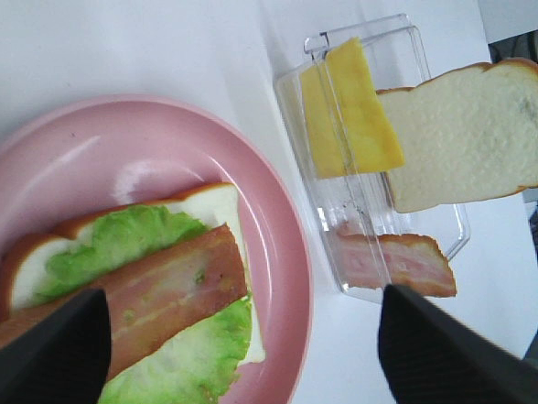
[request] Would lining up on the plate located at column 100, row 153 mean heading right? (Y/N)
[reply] N
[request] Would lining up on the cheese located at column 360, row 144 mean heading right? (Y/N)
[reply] Y
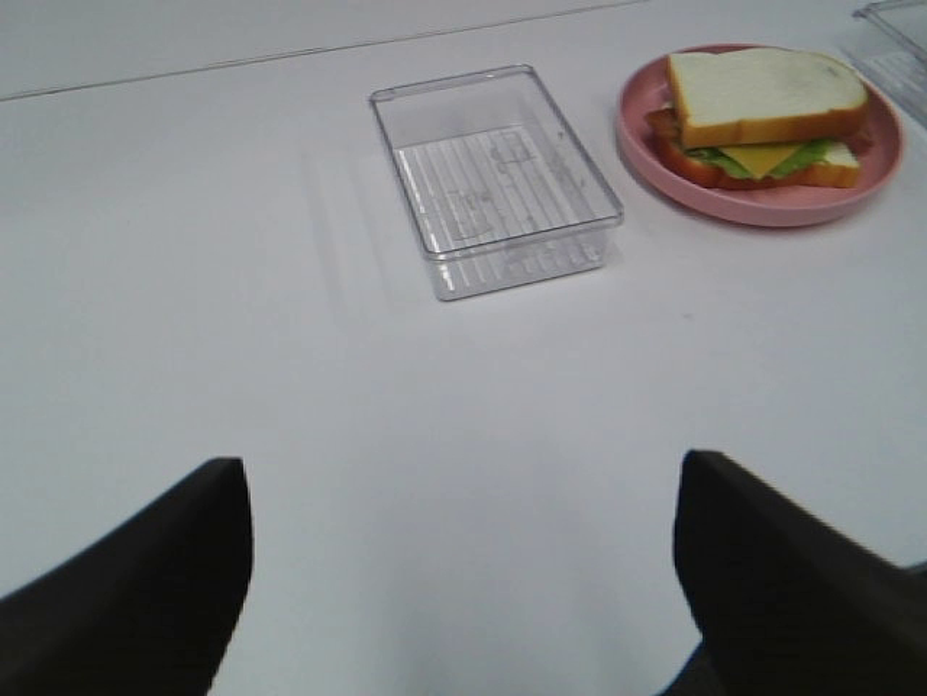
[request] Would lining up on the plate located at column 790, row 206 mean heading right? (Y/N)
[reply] Y
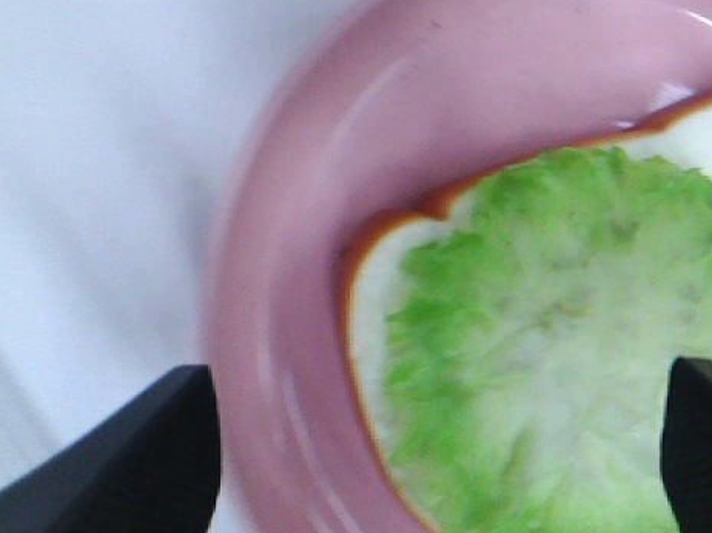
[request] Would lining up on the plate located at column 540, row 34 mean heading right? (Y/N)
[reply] Y
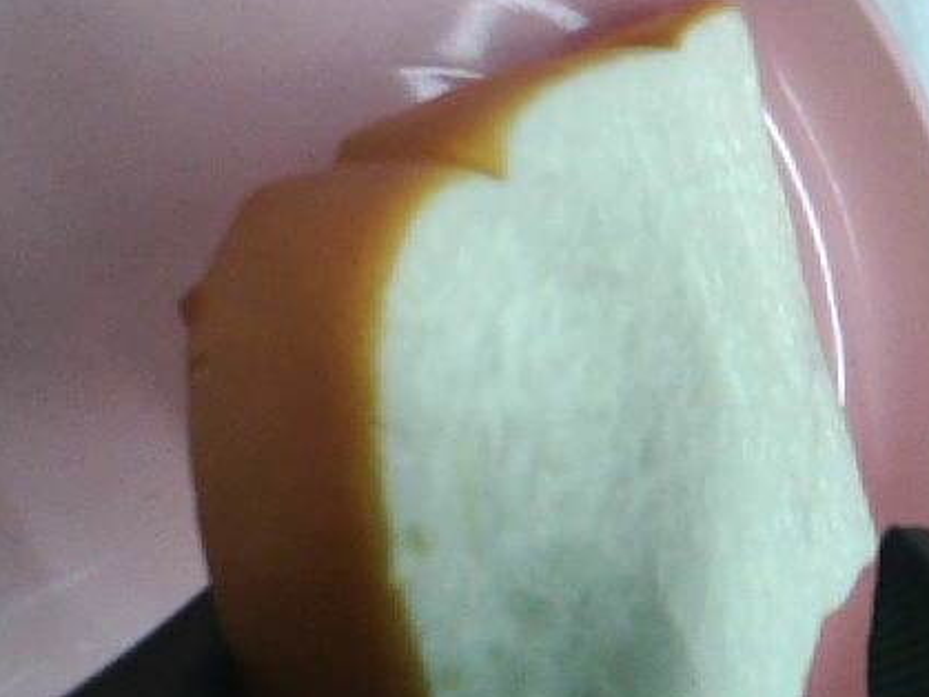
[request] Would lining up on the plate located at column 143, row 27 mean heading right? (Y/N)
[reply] N
